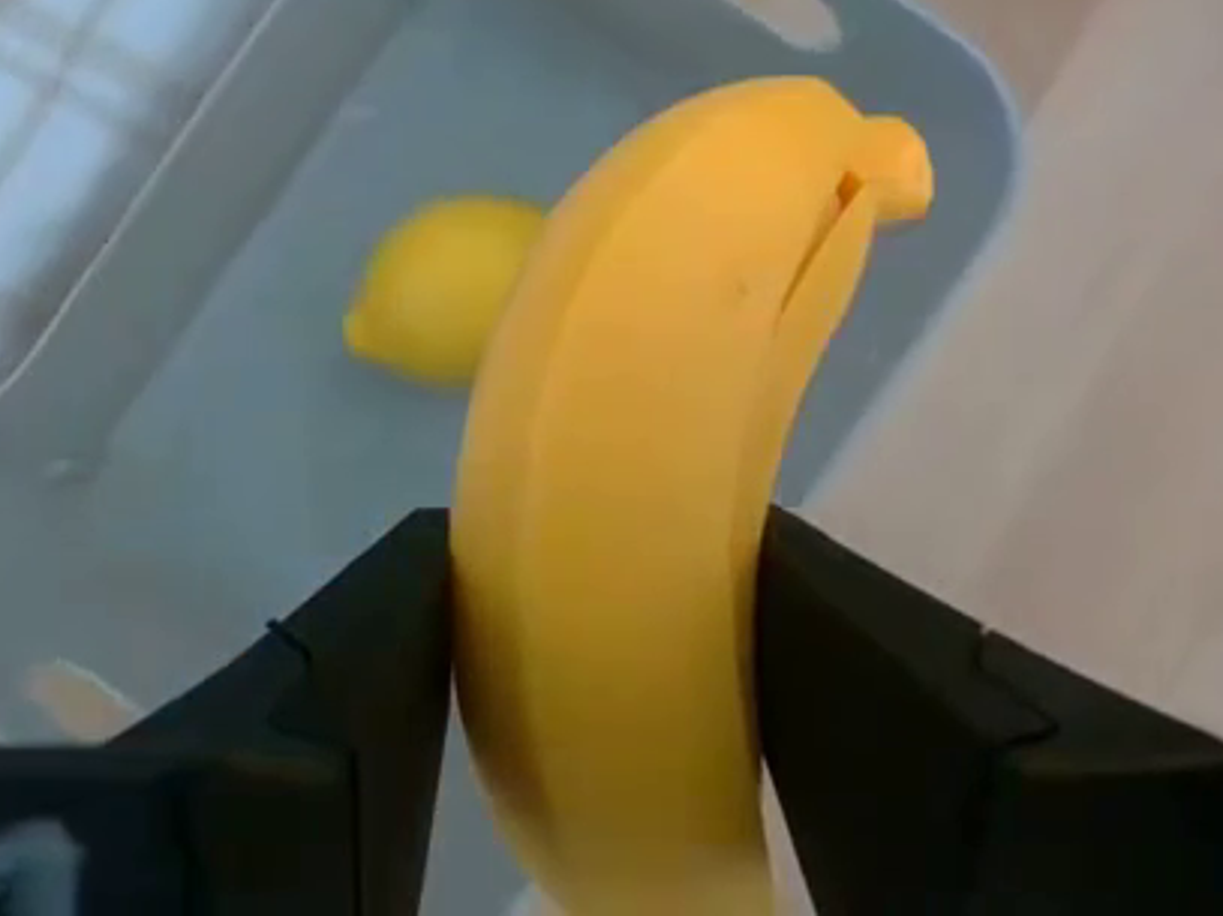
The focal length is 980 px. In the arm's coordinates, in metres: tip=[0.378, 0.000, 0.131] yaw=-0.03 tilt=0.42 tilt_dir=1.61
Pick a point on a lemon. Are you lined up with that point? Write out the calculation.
Lemon: pixel (449, 256)
Spot straight below the gripper: (590, 542)
Gap right in the picture ≈ -0.023 m
Gap up in the picture ≈ 0.048 m
Picture right, in the arm's axes = (cos(yaw), sin(yaw)) = (cos(-0.03), sin(-0.03)) = (1.000, -0.030)
Picture up, in the arm's axes = (-sin(yaw), cos(yaw)) = (0.030, 1.000)
Move = gap right × picture right + gap up × picture up = -0.023 × (1.000, -0.030) + 0.048 × (0.030, 1.000) = (-0.022, 0.049) m
Goal = tip + move = (0.378, 0.000) + (-0.022, 0.049) = (0.356, 0.049) m
Length of the move = √((-0.022)² + 0.049²) = 0.054 m
Lined up (within 0.02 m)? 0.054 ≥ 0.02, so no
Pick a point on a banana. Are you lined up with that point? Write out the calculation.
Banana: pixel (683, 295)
Spot straight below the gripper: (590, 542)
Gap right in the picture ≈ 0.005 m
Gap up in the picture ≈ 0.024 m
Picture right, in the arm's axes = (cos(yaw), sin(yaw)) = (cos(-0.03), sin(-0.03)) = (1.000, -0.030)
Picture up, in the arm's axes = (-sin(yaw), cos(yaw)) = (0.030, 1.000)
Move = gap right × picture right + gap up × picture up = 0.005 × (1.000, -0.030) + 0.024 × (0.030, 1.000) = (0.006, 0.024) m
Goal = tip + move = (0.378, 0.000) + (0.006, 0.024) = (0.384, 0.024) m
Length of the move = √(0.006² + 0.024²) = 0.025 m
Lined up (within 0.02 m)? 0.025 ≥ 0.02, so no
